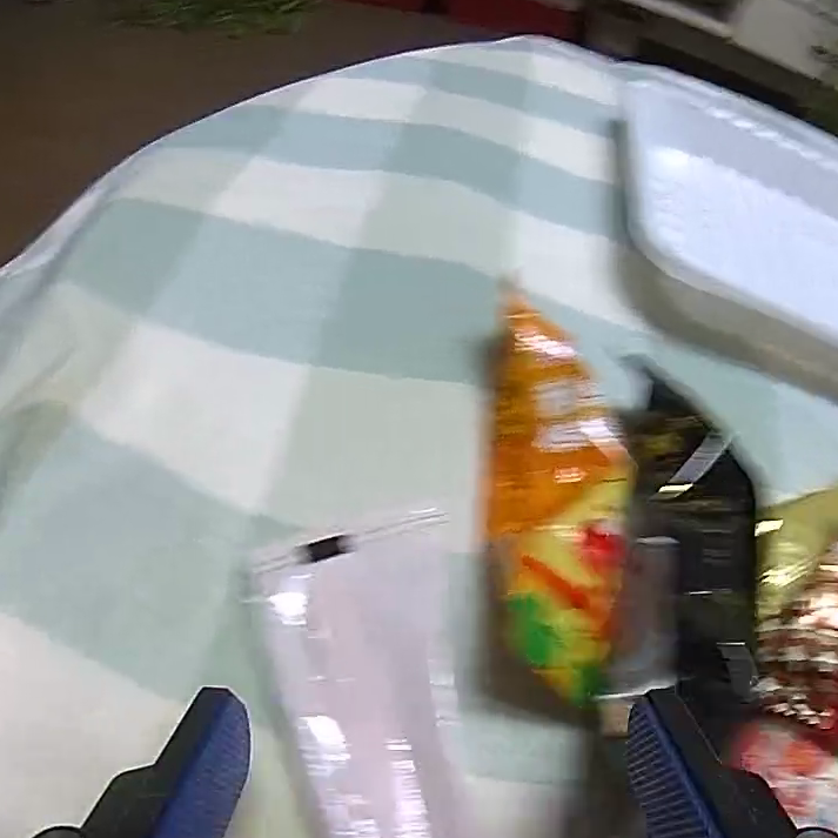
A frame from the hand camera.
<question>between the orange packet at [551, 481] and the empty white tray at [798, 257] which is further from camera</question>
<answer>the empty white tray</answer>
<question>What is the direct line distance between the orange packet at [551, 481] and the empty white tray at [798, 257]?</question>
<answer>234 mm</answer>
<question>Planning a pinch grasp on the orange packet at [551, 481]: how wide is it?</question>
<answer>34 mm</answer>
